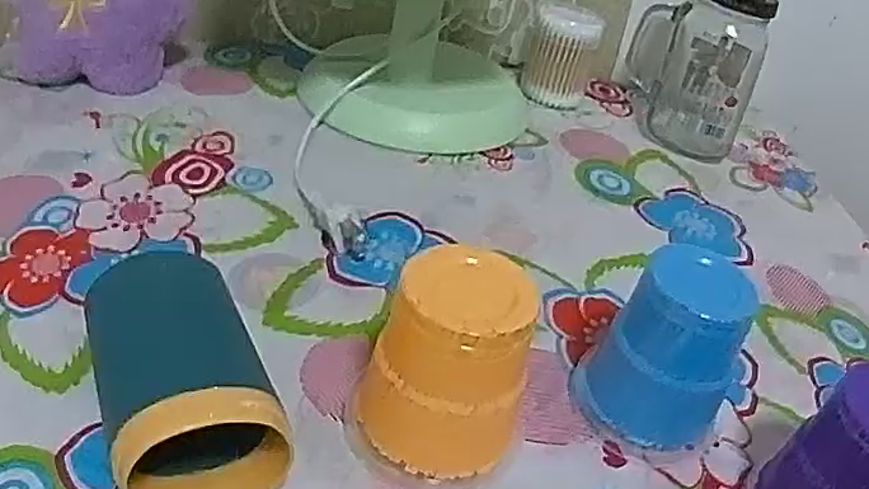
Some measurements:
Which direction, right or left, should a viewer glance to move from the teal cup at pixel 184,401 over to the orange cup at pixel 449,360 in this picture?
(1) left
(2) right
(2) right
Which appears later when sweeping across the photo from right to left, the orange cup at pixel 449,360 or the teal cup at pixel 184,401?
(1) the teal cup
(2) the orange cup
(1) the teal cup
